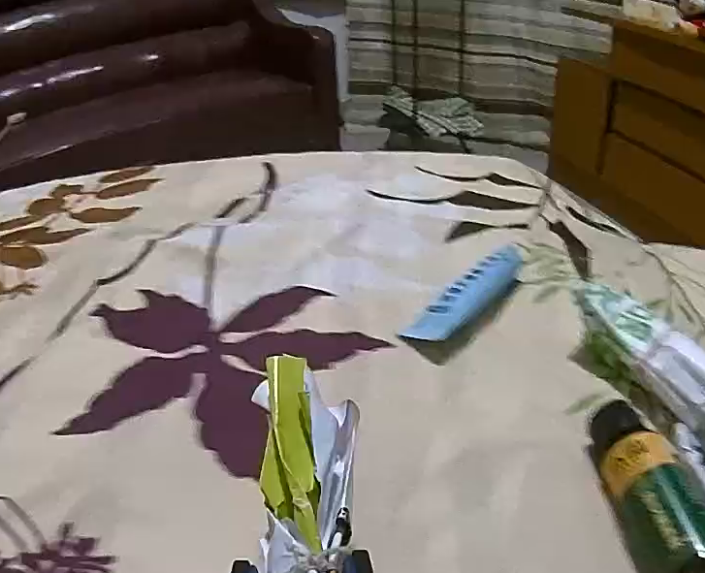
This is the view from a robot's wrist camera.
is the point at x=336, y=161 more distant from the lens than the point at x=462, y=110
no
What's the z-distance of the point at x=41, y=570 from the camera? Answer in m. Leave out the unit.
0.142
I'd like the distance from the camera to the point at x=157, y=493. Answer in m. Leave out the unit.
0.171
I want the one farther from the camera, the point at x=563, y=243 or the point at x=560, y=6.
point at x=560, y=6
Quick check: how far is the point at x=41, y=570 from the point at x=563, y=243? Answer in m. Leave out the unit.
0.300
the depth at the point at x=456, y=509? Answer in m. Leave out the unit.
0.170
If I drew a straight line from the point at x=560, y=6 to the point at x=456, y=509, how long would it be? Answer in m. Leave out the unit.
2.490
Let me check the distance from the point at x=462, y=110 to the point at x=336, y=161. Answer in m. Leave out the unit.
1.935
